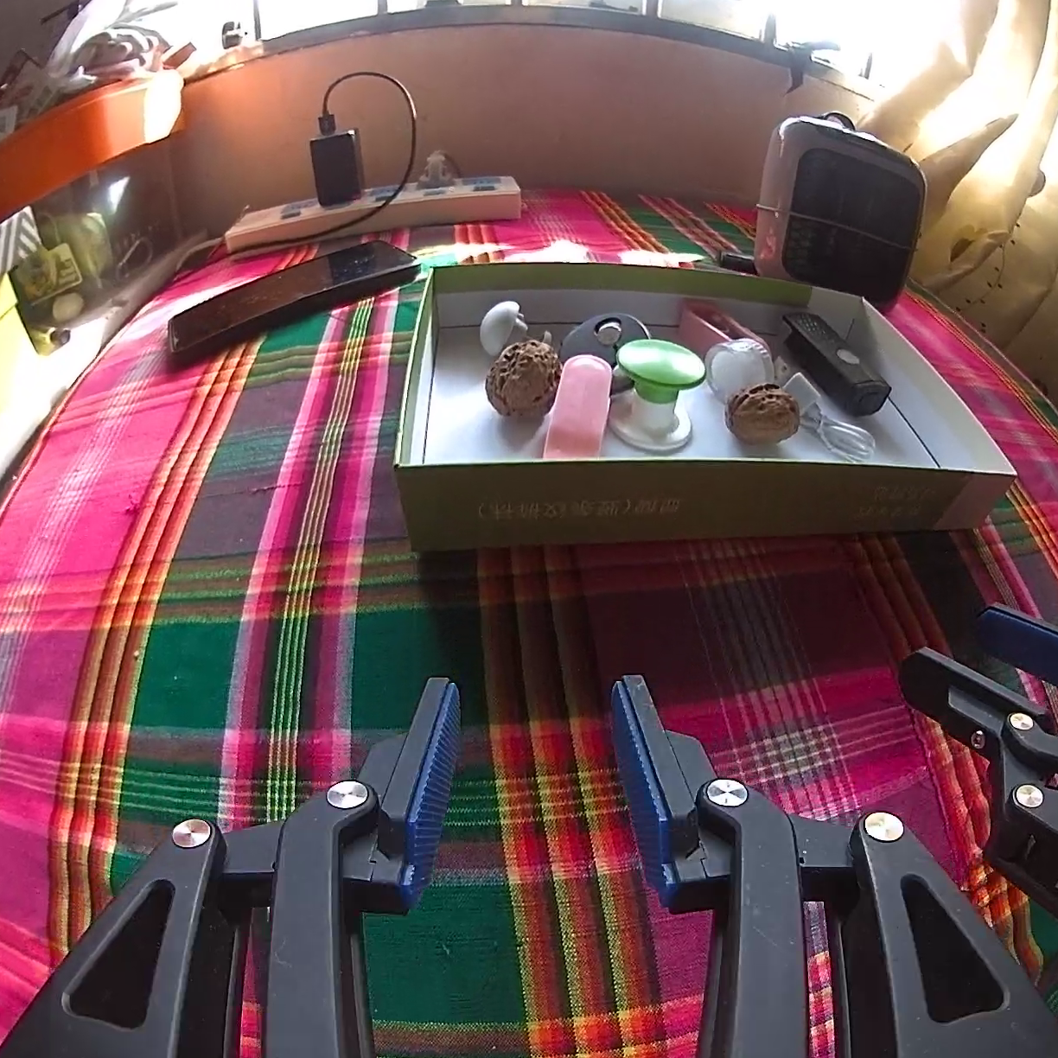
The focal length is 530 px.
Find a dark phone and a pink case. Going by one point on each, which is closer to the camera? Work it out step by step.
Dark phone: pixel (296, 294), depth ≈ 26.4 cm
Pink case: pixel (577, 406), depth ≈ 17.1 cm
Depths: 17.1 < 26.4
Closer: pink case
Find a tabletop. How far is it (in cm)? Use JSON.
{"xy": [206, 627], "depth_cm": 14.5}
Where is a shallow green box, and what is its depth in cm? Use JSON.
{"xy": [707, 510], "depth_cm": 15.4}
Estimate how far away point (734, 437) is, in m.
0.201
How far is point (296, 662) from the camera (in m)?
0.140
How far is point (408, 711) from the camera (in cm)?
13.3
